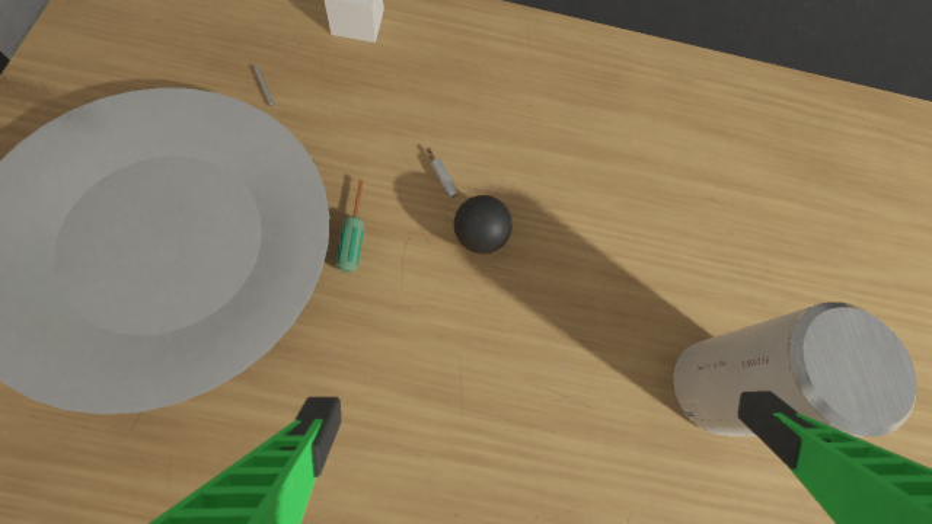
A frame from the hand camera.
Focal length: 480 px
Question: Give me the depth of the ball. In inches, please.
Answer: 13.0 in

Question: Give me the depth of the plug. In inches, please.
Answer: 14.7 in

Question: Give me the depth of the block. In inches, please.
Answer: 15.7 in

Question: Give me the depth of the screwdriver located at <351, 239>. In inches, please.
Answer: 13.5 in

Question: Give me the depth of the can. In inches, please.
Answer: 9.1 in

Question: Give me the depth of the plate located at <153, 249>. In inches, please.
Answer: 13.3 in

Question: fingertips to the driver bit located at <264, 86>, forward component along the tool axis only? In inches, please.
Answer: 11.8 in

